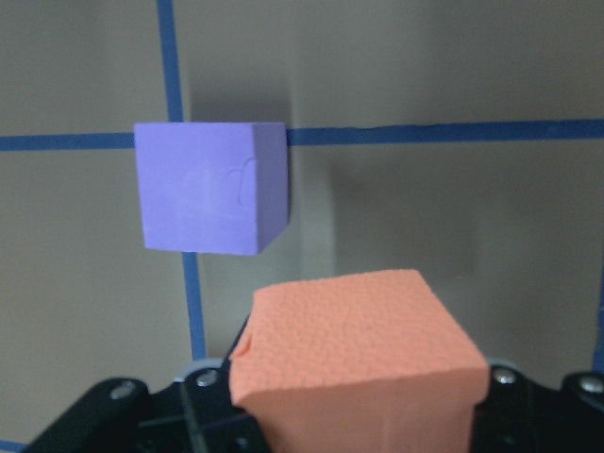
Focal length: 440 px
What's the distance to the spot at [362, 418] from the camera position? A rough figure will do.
That's 10 cm.
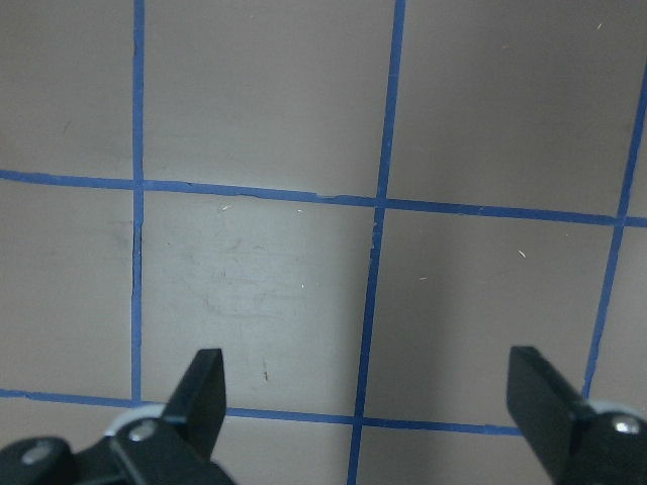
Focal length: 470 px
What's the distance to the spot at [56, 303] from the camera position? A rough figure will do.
That's 49 cm.
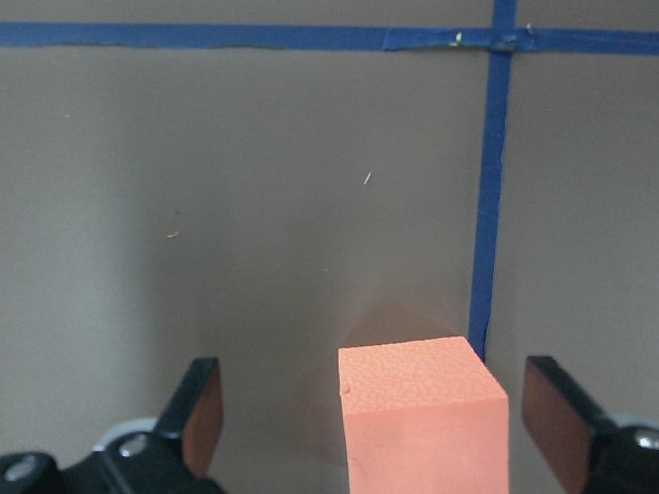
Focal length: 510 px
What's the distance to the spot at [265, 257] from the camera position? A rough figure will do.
That's 23 cm.
